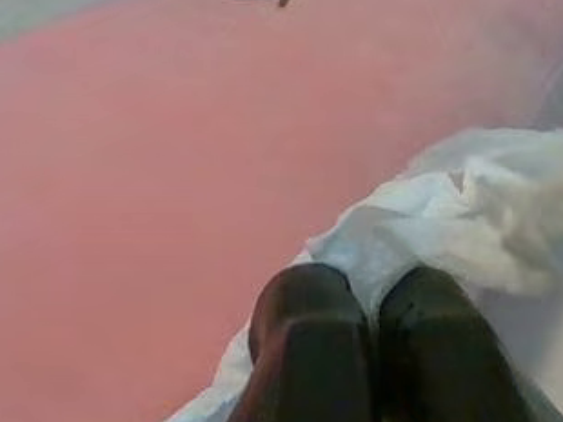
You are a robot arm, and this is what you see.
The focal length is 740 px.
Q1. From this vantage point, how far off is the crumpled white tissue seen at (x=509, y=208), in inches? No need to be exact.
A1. approx. 4 inches

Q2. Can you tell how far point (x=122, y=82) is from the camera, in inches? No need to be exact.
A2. approx. 8 inches

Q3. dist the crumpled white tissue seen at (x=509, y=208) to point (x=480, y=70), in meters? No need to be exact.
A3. approx. 0.11 meters

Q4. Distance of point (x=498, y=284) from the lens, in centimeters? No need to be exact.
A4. approx. 10 centimeters

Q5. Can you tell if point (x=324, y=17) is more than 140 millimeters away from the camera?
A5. yes

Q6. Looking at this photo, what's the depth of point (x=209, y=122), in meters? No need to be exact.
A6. approx. 0.18 meters

